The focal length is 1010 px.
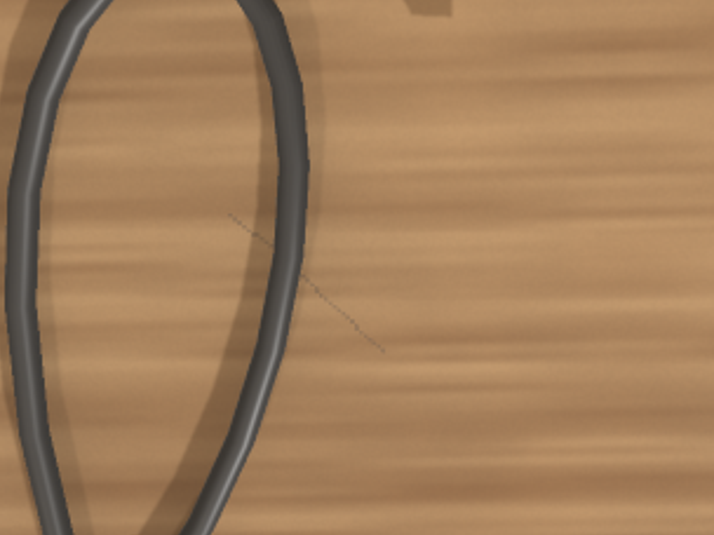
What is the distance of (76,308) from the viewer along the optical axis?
0.200 m

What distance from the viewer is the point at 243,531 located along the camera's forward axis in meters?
0.212

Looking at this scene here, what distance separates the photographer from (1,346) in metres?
0.205

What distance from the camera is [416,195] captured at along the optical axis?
181 millimetres

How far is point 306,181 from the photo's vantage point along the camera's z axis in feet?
0.589
